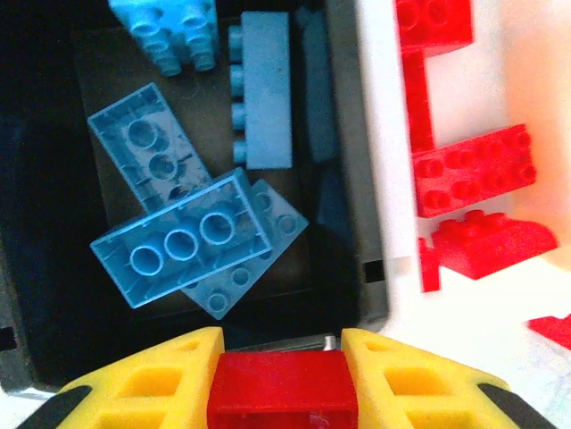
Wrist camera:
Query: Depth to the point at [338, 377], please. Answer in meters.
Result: Depth: 0.071 meters.
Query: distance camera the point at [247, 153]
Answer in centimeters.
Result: 14.8 centimeters, roughly.
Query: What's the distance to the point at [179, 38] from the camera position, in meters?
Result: Depth: 0.135 meters.
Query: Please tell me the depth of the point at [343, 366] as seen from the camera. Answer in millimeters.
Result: Its depth is about 74 millimeters.
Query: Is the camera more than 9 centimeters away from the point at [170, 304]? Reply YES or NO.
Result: YES.
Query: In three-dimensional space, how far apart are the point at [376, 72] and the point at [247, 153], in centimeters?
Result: 6.3 centimeters or so.
